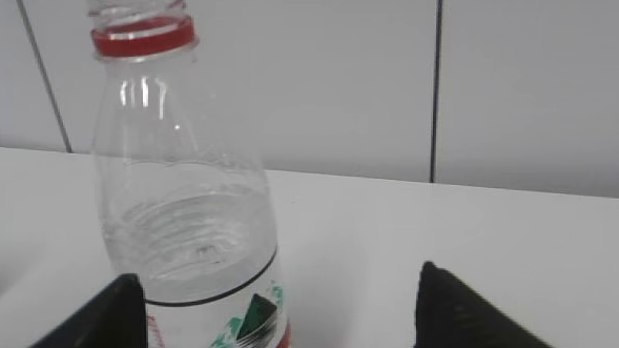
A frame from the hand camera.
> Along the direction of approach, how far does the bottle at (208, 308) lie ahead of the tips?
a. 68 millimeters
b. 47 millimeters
b
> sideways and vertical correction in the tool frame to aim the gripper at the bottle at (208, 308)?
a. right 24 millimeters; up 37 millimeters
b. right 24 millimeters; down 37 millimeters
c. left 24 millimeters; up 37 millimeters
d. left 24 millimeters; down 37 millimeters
d
